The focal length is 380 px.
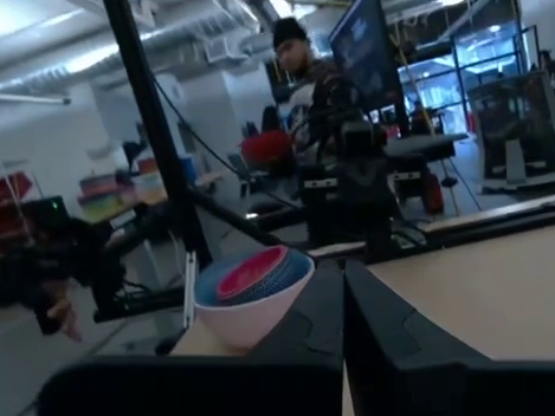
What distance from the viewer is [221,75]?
4.47 metres

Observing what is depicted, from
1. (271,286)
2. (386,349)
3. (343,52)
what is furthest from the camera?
(343,52)

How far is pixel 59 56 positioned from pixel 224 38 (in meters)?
1.75

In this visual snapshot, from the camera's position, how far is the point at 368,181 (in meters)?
0.57

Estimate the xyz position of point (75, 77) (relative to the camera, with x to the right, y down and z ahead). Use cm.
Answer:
(-225.5, -146.2, 439.6)

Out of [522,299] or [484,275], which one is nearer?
[522,299]

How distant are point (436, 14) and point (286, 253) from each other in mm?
4232

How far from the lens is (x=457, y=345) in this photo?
0.195 feet

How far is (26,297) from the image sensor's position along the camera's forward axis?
560 millimetres

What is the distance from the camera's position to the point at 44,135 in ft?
14.34

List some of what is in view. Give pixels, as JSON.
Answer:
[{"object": "person", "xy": [297, 49]}]

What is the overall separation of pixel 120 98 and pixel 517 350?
4796 mm

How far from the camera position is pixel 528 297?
45.9 cm

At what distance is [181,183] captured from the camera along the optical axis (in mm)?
741

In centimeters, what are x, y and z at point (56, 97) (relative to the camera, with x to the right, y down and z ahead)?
(-244.7, -122.7, 437.0)

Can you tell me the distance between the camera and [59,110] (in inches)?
172.93

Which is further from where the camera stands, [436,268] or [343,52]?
[343,52]

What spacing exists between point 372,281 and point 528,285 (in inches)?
19.97
